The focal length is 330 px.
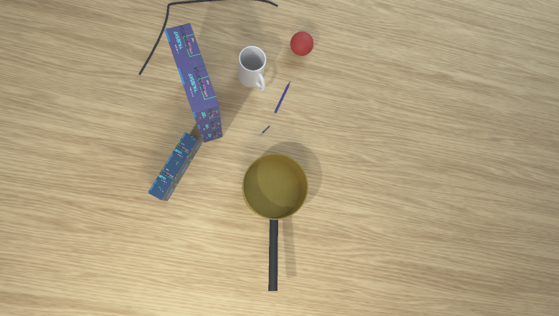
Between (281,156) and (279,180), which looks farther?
(279,180)

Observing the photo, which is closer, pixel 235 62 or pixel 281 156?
pixel 281 156

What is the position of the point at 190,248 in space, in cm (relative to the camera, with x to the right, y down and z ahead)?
(-23.8, 24.1, 87.9)

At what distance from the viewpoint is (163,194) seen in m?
0.81

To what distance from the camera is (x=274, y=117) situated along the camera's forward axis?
3.186 feet

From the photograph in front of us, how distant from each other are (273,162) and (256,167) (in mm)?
53

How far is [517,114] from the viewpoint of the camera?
42.99 inches

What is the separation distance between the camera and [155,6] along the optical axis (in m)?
0.97

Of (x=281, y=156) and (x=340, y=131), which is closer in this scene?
(x=281, y=156)

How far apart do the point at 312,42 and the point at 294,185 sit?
42.5cm

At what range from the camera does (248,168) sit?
2.758 feet

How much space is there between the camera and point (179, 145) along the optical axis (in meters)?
0.83

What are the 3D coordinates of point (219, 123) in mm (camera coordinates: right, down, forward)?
(-143, -83, 792)

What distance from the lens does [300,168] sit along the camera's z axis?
0.86 meters

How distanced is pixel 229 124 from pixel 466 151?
745 millimetres

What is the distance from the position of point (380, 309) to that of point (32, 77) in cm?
114.6

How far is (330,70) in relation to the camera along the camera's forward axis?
102.2 cm
